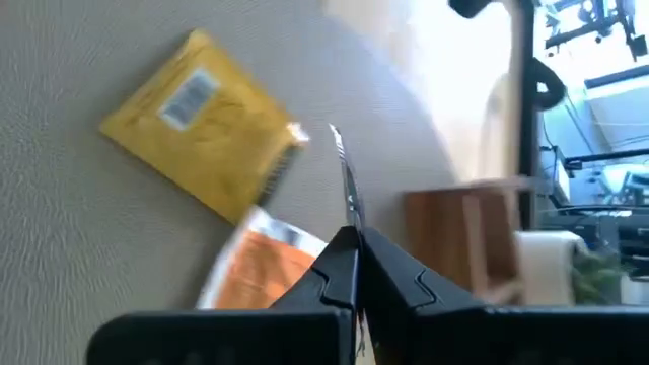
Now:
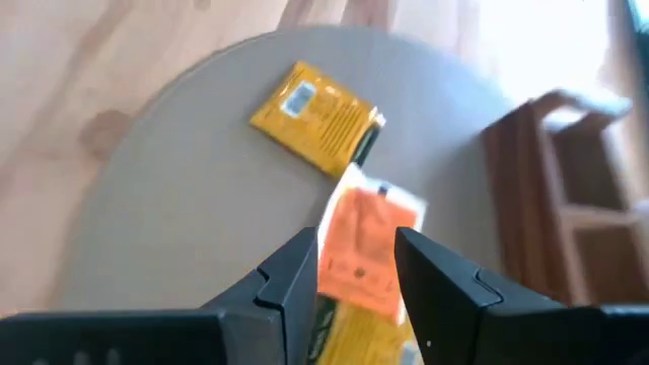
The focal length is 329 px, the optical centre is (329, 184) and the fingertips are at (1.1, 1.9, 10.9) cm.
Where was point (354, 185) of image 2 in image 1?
[255, 230]
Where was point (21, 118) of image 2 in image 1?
out of view
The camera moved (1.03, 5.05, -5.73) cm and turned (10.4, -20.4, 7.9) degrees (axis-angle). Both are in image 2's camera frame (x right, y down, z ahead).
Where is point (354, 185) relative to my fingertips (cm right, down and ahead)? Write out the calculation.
Match in image 1: (255, 230)
Lens distortion: small
Without the rotation = (255, 230) rotated by (-10.4, 20.4, -7.9) degrees = (385, 295)
Shift in y = 295 - 185 = 110 px
Pixels from centre = 295 - 184 = 111 px
Depth = (focal length * move down - pixels from centre * move ahead) / shift = (329 * 5.05 - 111 * (-5.73)) / 110 = (1661.45 - (-636.03)) / 110 = 2297.48 / 110 = 20.9 cm
Right of the camera = (x - centre x) * depth / focal length = (354 - 329) * 20.9 / 329 = 1.6 cm
Down from the camera = (y - centre y) * depth / focal length = (185 - 184) * 20.9 / 329 = 0.1 cm
Offset = (right, down, depth) - fingertips = (1.6, 0.1, 20.9) - (1.1, 1.9, 10.9) = (0.5, -1.8, 10.0) cm
If I closed now, would that point be between the fingertips? no
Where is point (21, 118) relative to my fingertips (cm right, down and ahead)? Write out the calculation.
Match in image 1: out of view, so can't triangulate
Depth: about 16.6 cm
Right of the camera: about -15.8 cm
Down from the camera: about -3.4 cm
Offset = (right, down, depth) - fingertips = (-15.8, -3.4, 16.6) - (1.1, 1.9, 10.9) = (-16.9, -5.3, 5.7) cm
If I closed now, would that point be between the fingertips? no
